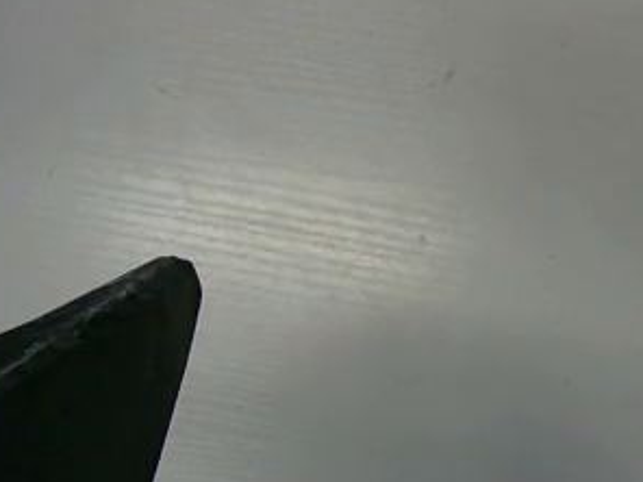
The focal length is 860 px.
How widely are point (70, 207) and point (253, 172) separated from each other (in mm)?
73

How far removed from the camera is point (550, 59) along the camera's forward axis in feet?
1.145

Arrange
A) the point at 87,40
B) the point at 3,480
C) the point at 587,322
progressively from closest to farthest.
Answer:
the point at 3,480
the point at 587,322
the point at 87,40

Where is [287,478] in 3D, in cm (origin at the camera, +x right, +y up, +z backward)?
(-1.2, -9.2, -34.4)

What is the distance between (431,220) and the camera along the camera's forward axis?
34.8 cm

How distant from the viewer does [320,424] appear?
0.345m

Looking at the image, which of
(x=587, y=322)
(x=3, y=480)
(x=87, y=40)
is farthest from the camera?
(x=87, y=40)

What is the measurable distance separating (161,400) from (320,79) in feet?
0.763

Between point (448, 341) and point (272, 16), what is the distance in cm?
15.3

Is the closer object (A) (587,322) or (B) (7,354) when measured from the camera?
(B) (7,354)

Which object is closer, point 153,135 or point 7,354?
point 7,354

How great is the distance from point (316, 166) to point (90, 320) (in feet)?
0.787

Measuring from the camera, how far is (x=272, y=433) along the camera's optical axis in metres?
0.346

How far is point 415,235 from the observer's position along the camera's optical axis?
0.348 m

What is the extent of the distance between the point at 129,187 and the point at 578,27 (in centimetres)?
19.8

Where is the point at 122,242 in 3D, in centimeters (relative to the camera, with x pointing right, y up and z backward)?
(-7.8, 0.0, -35.7)

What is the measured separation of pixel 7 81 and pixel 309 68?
0.122 m

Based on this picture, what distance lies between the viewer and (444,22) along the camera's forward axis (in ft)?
1.160

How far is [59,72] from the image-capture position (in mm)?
365

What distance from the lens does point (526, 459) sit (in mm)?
337

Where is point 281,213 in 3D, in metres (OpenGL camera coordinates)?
(-0.015, 0.011, -0.353)

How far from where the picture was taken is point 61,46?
0.365 m
